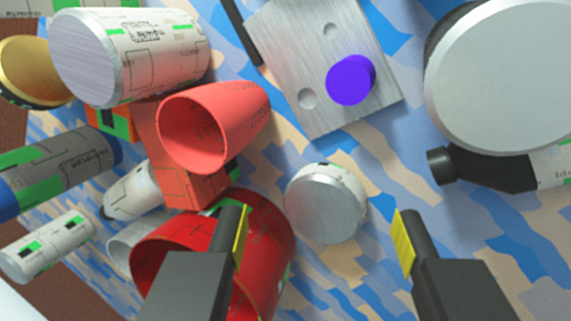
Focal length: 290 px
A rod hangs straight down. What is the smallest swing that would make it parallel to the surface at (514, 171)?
about 88 deg
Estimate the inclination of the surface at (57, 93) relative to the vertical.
about 0 deg
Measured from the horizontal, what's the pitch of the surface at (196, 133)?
about 87 deg
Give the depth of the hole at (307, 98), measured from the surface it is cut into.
about 5 millimeters
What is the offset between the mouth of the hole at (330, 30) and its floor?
about 3 millimeters
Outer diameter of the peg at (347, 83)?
about 35 millimeters
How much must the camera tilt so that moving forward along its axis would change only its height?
about 36 deg
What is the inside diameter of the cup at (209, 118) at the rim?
about 65 millimeters
